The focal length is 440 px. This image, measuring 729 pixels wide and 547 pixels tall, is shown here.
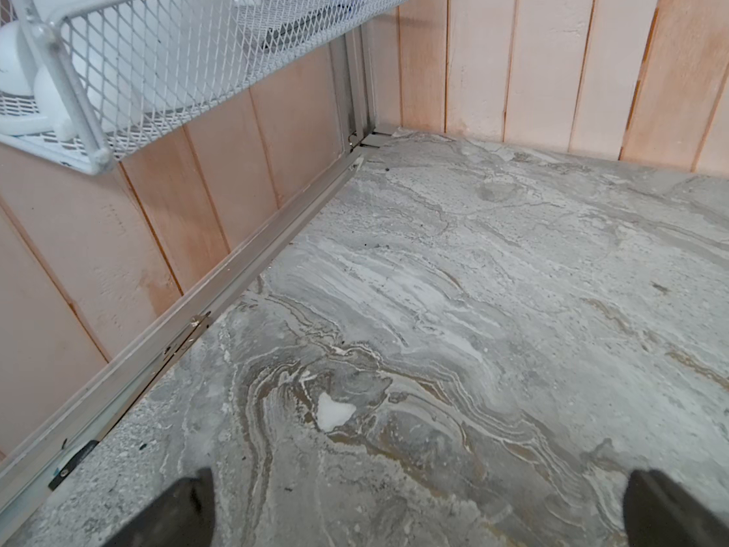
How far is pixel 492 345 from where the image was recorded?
24.3 cm

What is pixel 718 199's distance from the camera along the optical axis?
12.03 inches

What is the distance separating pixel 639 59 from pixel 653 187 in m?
0.107

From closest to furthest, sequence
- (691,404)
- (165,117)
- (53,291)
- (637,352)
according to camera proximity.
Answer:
(165,117)
(691,404)
(637,352)
(53,291)

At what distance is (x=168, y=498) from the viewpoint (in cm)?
9.0

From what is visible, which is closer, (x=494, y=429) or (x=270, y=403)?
(x=494, y=429)

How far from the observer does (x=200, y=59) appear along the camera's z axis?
17.8cm

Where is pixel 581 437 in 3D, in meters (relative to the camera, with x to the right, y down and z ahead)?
(0.103, 0.072, 0.201)

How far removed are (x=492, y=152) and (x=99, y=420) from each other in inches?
13.41

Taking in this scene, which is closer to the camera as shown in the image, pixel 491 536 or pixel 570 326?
pixel 491 536

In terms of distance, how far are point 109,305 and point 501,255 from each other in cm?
25.9

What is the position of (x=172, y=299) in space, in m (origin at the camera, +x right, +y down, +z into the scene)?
(-0.136, 0.016, 0.342)

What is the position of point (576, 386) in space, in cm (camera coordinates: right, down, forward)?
(11.1, 5.5, 21.9)

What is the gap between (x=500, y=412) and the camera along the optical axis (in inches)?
8.53

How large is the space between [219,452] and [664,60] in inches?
16.36

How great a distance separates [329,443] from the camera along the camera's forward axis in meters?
0.221

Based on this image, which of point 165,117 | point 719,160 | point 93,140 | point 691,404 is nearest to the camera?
point 93,140

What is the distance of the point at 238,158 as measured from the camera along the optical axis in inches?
14.19

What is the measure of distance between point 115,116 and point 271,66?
83mm

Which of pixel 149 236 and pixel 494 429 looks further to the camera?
pixel 149 236

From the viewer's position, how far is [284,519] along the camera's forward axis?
20.1 cm

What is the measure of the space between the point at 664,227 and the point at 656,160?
0.377 feet

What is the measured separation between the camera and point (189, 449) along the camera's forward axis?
0.231 meters
